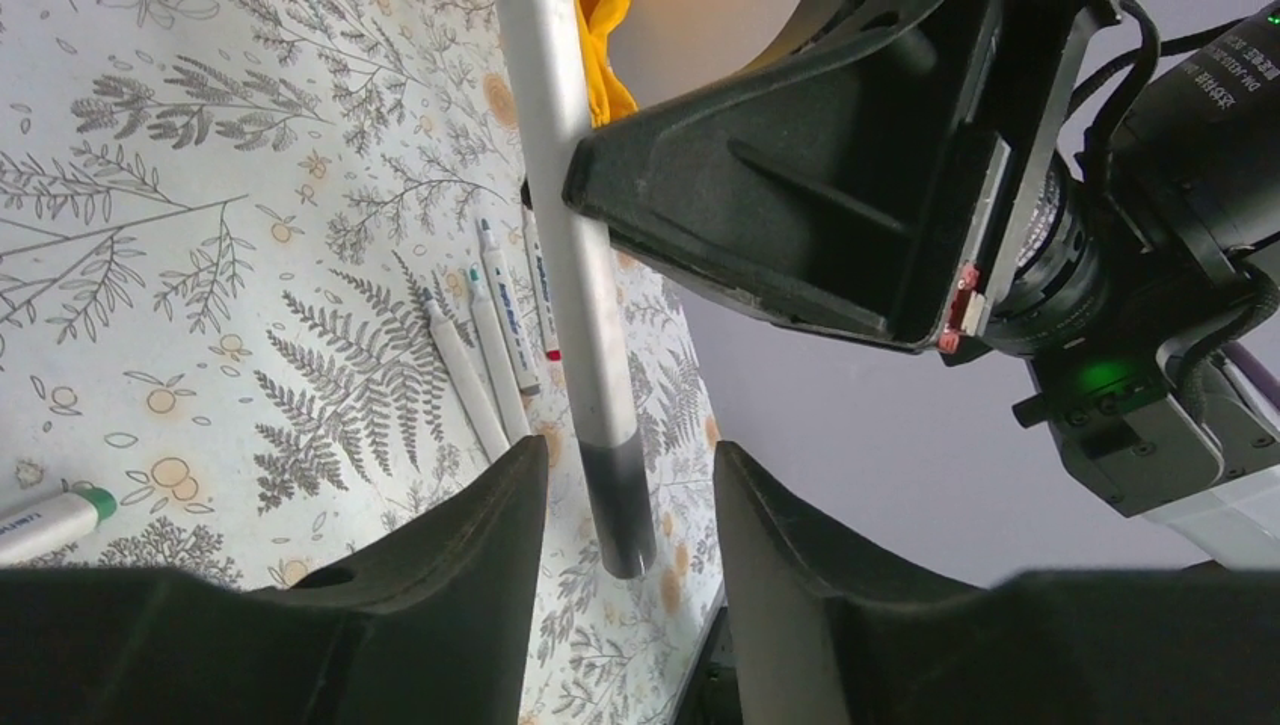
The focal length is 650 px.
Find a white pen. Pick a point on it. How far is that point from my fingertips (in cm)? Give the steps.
Where the fingertips would meet: pixel (633, 451), depth ≈ 14.9 cm
White pen: pixel (491, 252), depth ≈ 39.6 cm
Ahead = object depth − fingertip depth = 39.6 − 14.9 = 24.7 cm
Right of the fingertips ≈ -9.1 cm
Down from the fingertips ≈ -9.0 cm
Distance = √(ahead² + right² + down²) = √(24.7² + (-9.1)² + (-9.0)²) = 27.8 cm
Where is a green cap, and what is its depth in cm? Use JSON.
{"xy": [100, 497], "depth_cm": 18.7}
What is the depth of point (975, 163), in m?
0.140
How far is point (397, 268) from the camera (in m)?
0.330
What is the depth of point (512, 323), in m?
0.401
